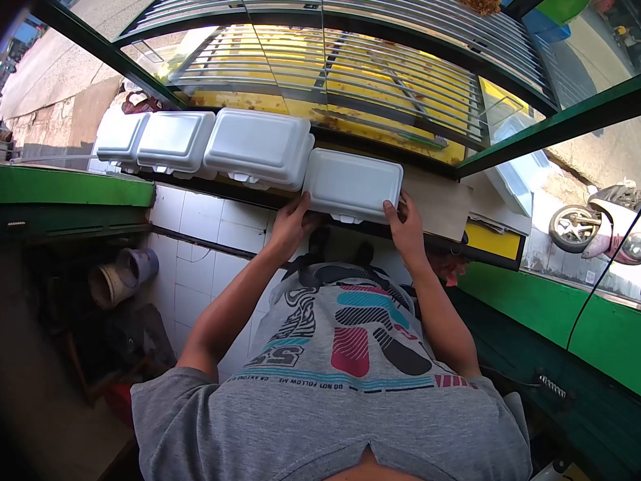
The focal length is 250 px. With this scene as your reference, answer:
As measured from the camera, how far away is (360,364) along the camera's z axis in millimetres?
219

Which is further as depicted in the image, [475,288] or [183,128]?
[475,288]

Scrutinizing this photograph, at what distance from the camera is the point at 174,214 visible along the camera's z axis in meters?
1.38

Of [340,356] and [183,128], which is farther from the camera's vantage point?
[183,128]

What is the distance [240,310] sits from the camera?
0.40m

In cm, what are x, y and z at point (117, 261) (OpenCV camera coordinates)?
(-128.8, 13.9, 117.4)

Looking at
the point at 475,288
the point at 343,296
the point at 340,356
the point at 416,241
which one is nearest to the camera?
the point at 340,356

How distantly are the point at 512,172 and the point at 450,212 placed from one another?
0.699ft

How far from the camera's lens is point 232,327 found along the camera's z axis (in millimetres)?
386

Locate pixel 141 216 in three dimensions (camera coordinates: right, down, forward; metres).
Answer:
(-1.167, -0.147, 1.308)

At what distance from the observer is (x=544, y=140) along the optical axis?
0.20 meters

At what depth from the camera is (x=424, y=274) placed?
0.40 metres

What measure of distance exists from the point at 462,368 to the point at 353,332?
215mm

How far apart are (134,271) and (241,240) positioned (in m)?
0.79

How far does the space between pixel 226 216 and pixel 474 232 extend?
1258 millimetres

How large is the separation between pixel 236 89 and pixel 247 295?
15.17 inches

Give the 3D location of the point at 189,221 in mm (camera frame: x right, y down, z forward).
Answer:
(-814, -110, 1385)

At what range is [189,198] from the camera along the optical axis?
136.6 centimetres

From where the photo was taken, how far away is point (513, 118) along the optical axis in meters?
0.46

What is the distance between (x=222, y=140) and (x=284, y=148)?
0.12 meters

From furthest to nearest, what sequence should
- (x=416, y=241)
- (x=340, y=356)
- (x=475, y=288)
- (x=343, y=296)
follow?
1. (x=475, y=288)
2. (x=416, y=241)
3. (x=343, y=296)
4. (x=340, y=356)

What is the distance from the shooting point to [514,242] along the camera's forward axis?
0.50 meters

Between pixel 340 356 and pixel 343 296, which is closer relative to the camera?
pixel 340 356
